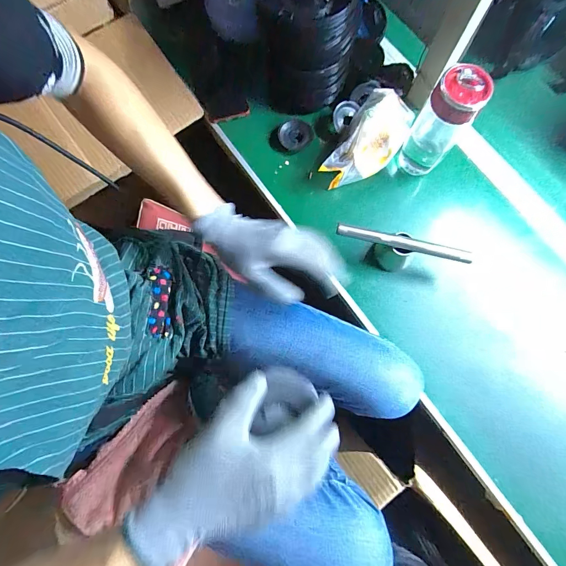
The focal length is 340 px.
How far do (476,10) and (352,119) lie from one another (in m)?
0.208

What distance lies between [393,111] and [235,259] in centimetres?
41.2

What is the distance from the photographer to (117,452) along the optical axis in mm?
408

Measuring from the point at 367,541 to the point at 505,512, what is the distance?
0.823 ft

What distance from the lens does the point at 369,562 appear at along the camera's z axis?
1.184 feet

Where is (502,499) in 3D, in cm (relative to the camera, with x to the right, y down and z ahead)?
(31.0, 30.5, 47.3)

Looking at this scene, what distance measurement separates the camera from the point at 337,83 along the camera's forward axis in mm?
572

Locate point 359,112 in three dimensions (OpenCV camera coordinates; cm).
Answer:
(13.3, -29.5, 58.3)

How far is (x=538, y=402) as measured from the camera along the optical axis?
0.515 meters

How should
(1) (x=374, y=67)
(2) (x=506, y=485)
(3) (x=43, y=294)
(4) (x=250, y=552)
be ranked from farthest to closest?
(1) (x=374, y=67)
(2) (x=506, y=485)
(4) (x=250, y=552)
(3) (x=43, y=294)

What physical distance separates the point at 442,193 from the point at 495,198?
8.7cm

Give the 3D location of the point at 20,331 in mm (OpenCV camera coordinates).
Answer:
(-170, 31, 217)

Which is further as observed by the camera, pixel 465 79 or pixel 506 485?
pixel 506 485

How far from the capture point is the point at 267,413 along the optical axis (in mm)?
327

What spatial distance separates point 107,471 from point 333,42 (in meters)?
0.638

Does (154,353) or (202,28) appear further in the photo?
(202,28)

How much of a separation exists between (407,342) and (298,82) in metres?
0.481

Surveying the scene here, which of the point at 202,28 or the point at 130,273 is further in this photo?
the point at 202,28

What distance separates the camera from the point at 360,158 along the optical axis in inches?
21.62

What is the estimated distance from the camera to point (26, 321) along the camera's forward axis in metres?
0.221

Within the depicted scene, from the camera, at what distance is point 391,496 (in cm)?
50.3

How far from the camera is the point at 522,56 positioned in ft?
2.046

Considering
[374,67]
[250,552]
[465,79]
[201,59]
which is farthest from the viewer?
[201,59]
